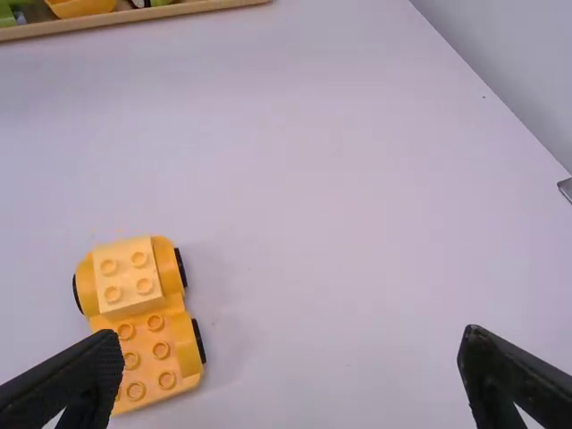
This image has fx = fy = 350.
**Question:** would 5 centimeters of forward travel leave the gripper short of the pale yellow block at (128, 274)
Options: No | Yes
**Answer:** Yes

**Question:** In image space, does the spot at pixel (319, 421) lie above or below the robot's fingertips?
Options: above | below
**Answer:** below

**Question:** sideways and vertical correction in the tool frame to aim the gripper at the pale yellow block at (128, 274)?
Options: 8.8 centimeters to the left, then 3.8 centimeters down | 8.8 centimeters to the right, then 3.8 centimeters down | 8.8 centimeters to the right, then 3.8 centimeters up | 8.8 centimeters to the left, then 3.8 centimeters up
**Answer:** 8.8 centimeters to the left, then 3.8 centimeters down

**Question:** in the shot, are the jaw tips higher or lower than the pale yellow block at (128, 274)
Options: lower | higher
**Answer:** lower

